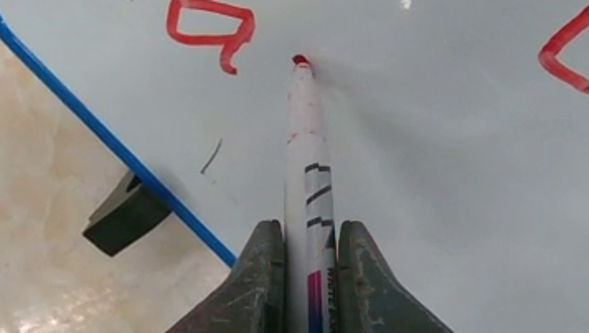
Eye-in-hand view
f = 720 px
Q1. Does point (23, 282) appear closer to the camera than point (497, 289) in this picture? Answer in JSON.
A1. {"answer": false}

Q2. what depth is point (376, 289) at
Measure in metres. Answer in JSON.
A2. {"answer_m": 0.101}

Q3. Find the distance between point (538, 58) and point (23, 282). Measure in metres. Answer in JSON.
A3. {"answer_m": 0.202}

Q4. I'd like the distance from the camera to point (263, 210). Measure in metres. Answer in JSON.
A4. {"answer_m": 0.223}

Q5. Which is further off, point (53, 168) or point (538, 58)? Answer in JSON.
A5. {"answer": "point (53, 168)"}

